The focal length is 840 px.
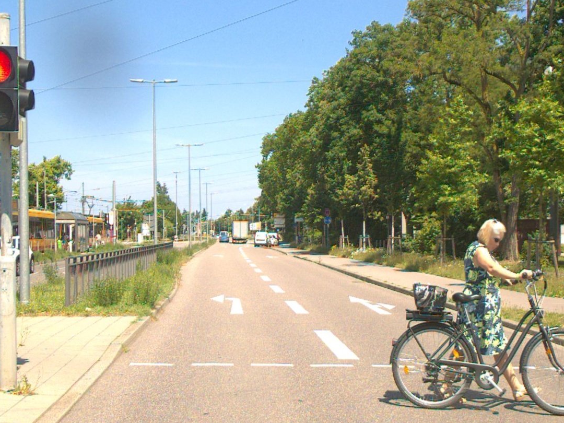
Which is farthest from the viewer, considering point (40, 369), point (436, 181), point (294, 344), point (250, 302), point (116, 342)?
point (436, 181)

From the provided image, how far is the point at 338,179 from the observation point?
196 ft

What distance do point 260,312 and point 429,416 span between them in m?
9.37

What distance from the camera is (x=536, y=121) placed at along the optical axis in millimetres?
22281

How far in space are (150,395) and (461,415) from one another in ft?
9.39

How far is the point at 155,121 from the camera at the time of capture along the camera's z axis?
1643 inches

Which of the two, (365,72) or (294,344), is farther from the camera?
(365,72)

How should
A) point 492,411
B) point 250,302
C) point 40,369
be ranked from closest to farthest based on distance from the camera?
point 492,411, point 40,369, point 250,302

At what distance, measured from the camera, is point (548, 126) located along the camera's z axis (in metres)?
22.1

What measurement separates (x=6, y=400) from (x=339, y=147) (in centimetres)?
5359

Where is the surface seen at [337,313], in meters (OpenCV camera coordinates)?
(1.08, 1.88, 16.40)

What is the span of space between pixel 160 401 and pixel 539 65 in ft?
108

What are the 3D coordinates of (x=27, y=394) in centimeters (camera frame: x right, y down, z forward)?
(-230, 157, 750)

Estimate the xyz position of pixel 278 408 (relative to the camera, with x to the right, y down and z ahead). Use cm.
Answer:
(-3, 165, 738)

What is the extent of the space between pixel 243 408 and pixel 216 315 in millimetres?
8382

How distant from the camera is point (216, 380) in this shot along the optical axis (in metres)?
8.77

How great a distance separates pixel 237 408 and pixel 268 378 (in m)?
1.41

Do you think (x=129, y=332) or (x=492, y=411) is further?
(x=129, y=332)

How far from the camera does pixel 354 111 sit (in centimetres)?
6341

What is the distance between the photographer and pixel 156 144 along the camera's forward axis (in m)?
41.6

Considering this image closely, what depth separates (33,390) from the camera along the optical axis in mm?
7531

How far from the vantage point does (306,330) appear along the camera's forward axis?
1318 centimetres

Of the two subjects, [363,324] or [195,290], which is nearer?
[363,324]
